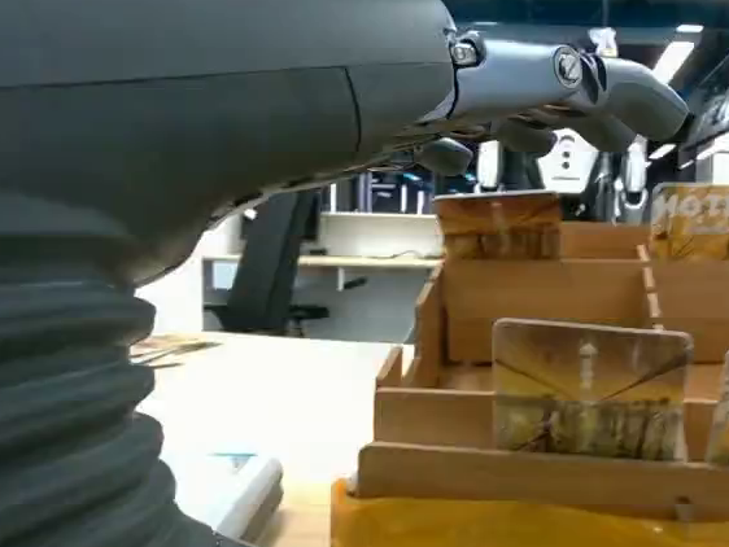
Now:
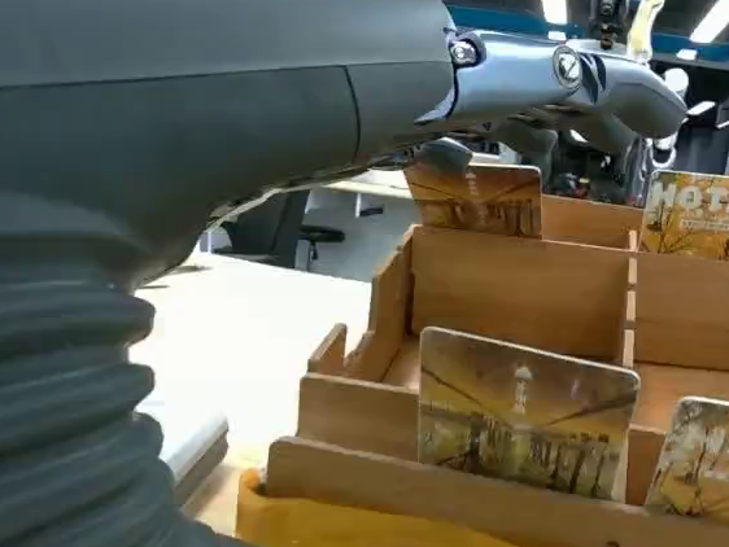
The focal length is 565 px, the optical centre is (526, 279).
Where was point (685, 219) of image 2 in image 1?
[688, 226]
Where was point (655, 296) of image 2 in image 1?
[672, 297]
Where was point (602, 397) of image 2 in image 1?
[660, 361]
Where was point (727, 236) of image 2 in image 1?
[727, 238]
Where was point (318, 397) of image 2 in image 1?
[392, 407]
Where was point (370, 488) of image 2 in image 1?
[455, 479]
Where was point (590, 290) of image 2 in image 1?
[611, 300]
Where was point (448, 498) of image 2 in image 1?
[528, 478]
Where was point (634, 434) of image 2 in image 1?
[686, 400]
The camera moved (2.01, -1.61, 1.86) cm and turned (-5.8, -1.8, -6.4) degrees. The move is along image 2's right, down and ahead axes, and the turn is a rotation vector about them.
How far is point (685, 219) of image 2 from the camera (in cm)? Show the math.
Same point in image 1: (688, 226)
Lens distortion: small
With the camera's turn undone = (688, 226) rotated by (5.8, 1.8, 6.4) degrees = (718, 187)
Parallax in x = 718 − 685 = 33 px
Pixels from centre = 718 − 526 = 192 px
Depth = (focal length × move right − pixels from centre × move ahead) / parallax = (565 × 2.01 − 192 × 1.86) / 33 = (1135.65 − 357.12) / 33 = 778.53 / 33 = 23.6 cm
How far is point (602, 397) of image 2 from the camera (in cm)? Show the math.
Same point in image 1: (660, 361)
Lens distortion: small
With the camera's turn undone = (660, 361) rotated by (5.8, 1.8, 6.4) degrees = (671, 319)
Parallax in y = 319 − 397 = -78 px
Pixels from centre = 319 − 279 = 40 px
Depth = (focal length × move down − pixels from centre × move ahead) / parallax = (565 × (-1.61) − 40 × 1.86) / (-78) = (-909.65 − 74.4) / (-78) = -984.05 / (-78) = 12.6 cm
